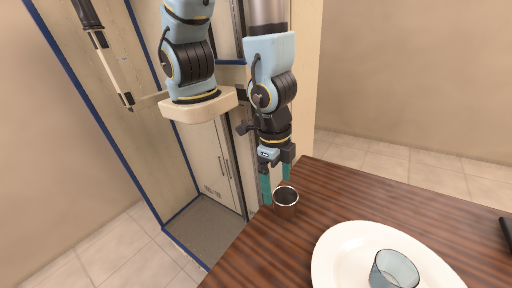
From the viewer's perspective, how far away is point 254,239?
450mm

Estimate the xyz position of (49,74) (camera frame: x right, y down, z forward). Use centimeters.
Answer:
(-115.5, -38.9, 103.9)

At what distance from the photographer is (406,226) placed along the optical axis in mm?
438

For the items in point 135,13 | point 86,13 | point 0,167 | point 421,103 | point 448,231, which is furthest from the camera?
point 421,103

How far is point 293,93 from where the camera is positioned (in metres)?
0.327

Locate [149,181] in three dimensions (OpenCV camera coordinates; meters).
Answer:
(-0.600, 0.211, 1.047)

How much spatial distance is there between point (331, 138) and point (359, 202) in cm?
177.8

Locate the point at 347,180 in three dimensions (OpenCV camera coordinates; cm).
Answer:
(28.5, 11.4, 58.0)

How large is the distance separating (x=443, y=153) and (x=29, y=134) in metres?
3.098

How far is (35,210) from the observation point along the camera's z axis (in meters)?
1.122

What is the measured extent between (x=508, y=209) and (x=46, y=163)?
9.627 feet

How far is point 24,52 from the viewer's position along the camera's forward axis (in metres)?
0.954

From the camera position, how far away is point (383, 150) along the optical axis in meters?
1.879

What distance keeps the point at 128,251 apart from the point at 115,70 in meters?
1.248

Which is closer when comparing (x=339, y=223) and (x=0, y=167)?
(x=339, y=223)

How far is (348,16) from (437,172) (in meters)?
1.544

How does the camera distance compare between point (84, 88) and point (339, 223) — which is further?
point (84, 88)

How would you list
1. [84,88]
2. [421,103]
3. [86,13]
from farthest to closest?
1. [421,103]
2. [84,88]
3. [86,13]

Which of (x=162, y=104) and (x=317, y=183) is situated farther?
(x=317, y=183)

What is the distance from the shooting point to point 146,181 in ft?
3.388

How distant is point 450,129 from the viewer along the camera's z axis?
1.627 meters

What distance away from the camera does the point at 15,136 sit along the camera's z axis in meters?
0.994

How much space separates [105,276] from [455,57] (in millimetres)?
2845
